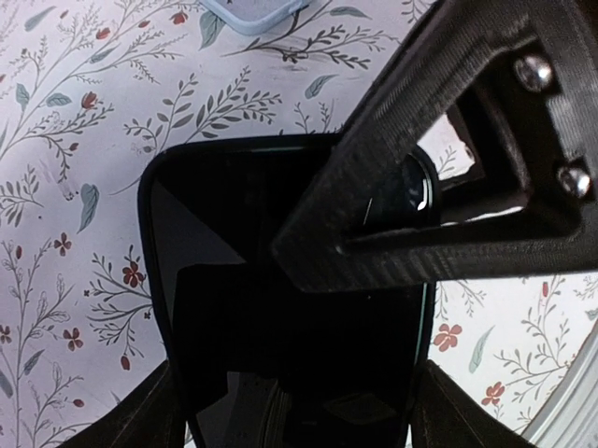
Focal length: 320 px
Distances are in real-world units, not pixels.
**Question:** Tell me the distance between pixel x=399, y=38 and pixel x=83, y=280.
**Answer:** approximately 0.242 m

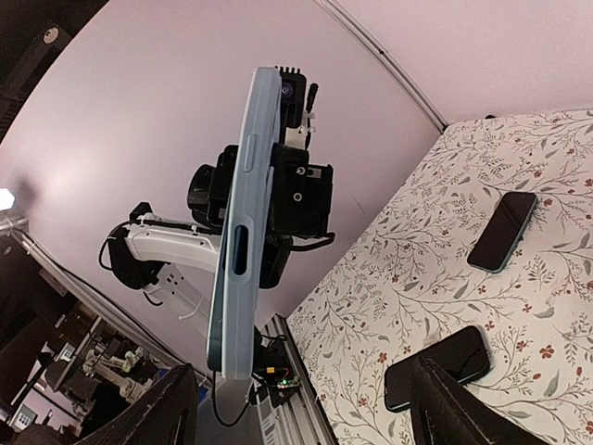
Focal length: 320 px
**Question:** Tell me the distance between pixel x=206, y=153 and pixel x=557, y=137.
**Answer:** approximately 0.754 m

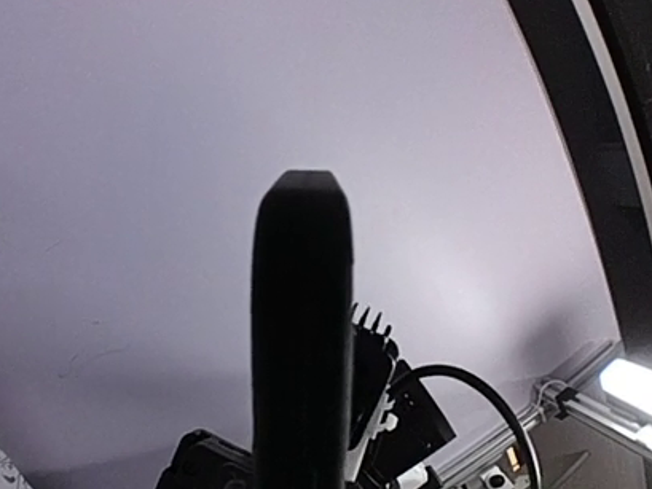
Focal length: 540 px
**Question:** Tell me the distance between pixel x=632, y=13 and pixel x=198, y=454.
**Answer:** approximately 2.535 m

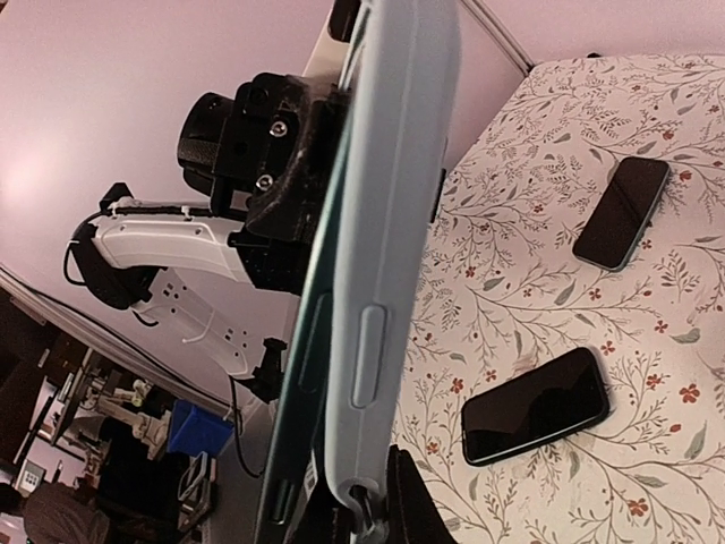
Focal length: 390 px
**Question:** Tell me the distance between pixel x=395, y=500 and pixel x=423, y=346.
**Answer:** approximately 0.443 m

